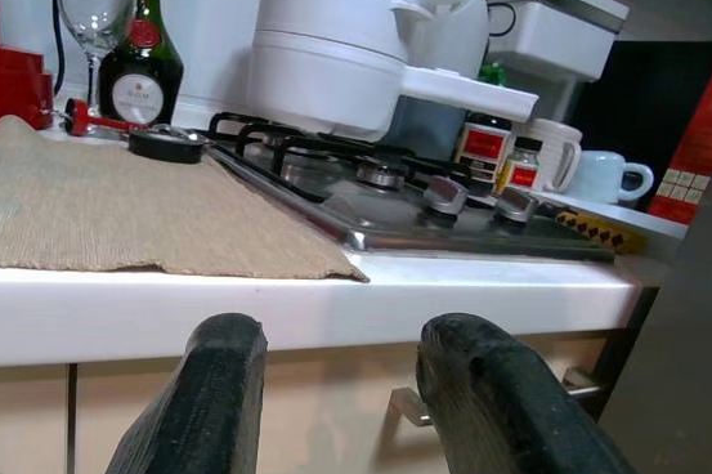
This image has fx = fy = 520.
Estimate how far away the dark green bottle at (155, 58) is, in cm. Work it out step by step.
Actual size: about 8.3 cm
Edge pixels: (113, 49), (182, 65)
Apparent size = sqrt((182 - 113)^2 + (65 - 49)^2) = 71 px
Distance from the camera = focal length * actual size / apparent size = 520 * 8.3 / 71 = 60.8 cm
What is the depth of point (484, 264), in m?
0.350
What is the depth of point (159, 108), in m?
0.628
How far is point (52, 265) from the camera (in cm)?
20.2
